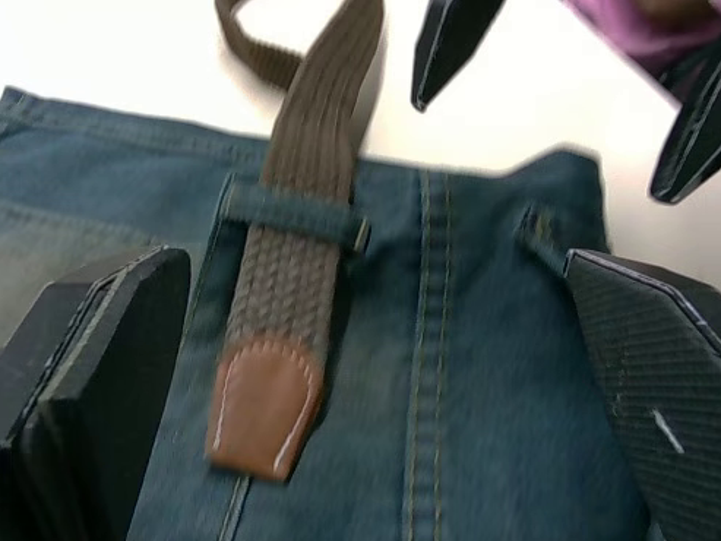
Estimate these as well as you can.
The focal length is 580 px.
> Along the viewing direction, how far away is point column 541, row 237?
23.6 cm
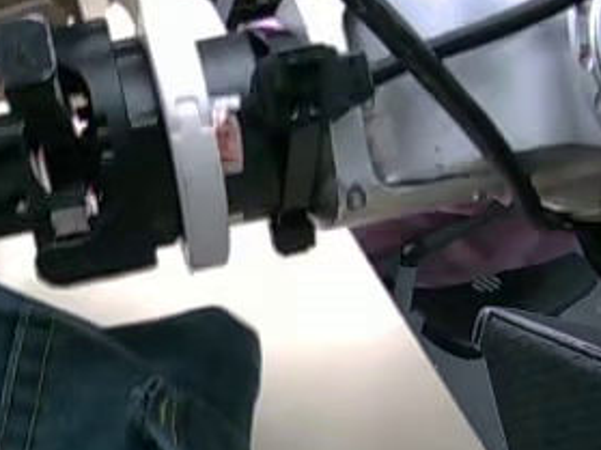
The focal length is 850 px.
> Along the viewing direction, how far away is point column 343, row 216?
23.2 cm
